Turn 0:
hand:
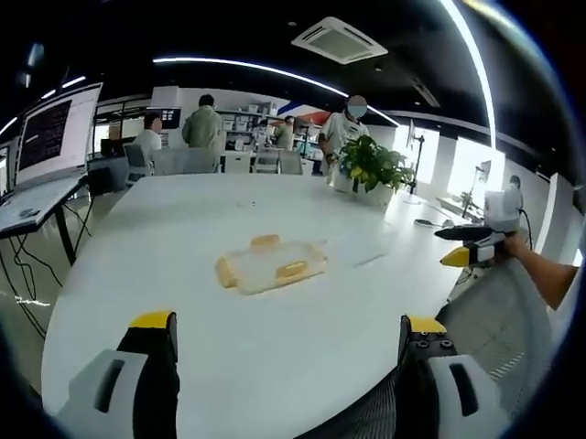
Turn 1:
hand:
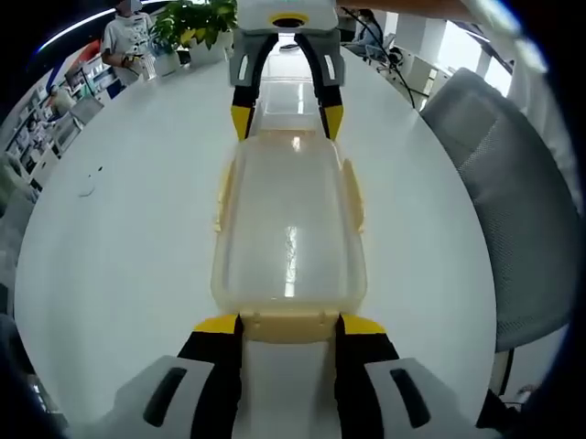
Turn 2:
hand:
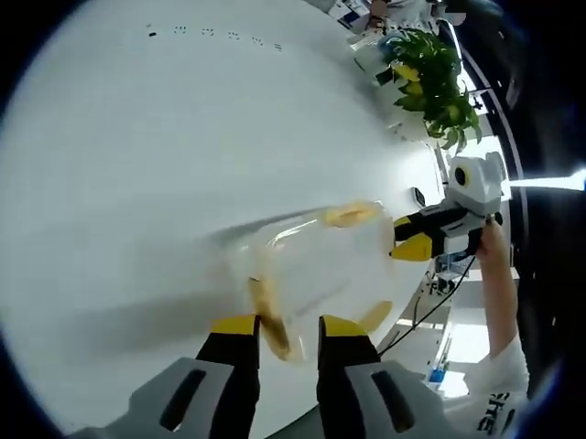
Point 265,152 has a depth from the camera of 0.193 meters.
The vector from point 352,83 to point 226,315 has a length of 0.504 meters.
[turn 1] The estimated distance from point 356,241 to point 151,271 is 0.175 meters.
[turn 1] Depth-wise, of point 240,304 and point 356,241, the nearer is point 240,304.
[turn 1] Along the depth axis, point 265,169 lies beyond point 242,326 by 0.067 meters.
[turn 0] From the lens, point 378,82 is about 3.427 meters away.
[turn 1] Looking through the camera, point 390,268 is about 0.140 meters away.
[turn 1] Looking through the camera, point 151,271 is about 0.136 meters away.
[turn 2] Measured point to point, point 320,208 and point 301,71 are 0.233 meters apart.
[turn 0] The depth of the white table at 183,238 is 0.371 meters.
